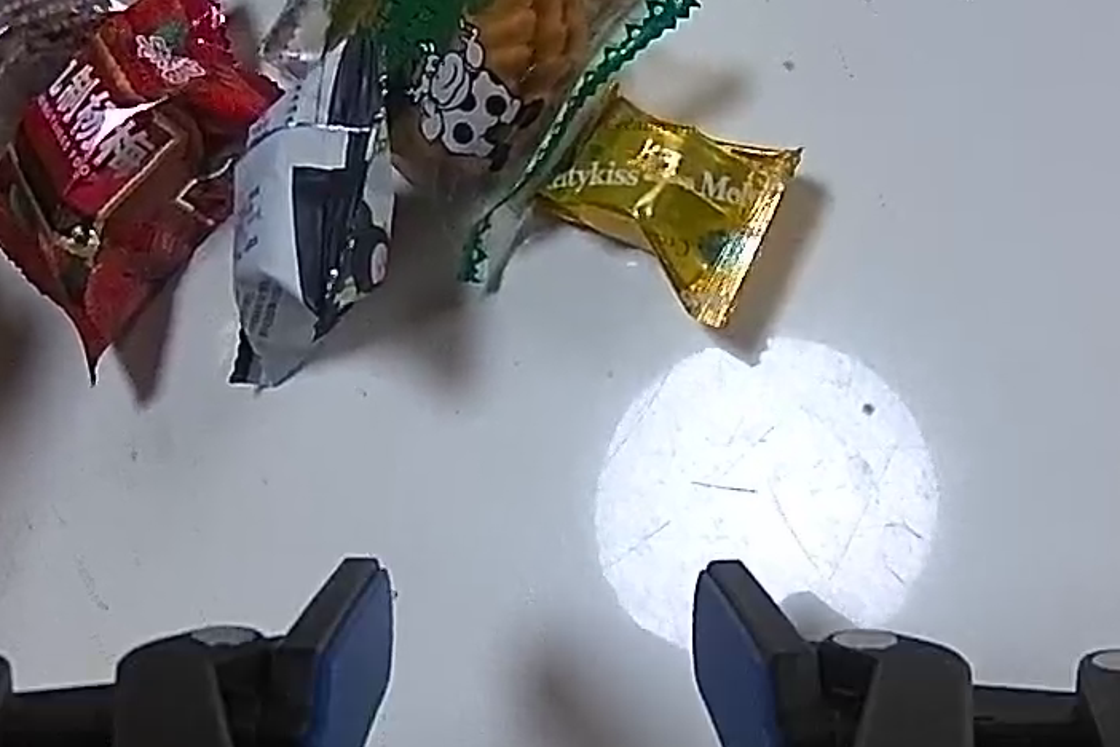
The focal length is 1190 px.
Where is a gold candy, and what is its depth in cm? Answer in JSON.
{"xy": [675, 190], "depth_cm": 20.8}
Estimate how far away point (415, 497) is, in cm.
22.5
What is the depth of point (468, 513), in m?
0.22
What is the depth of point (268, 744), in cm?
9.6
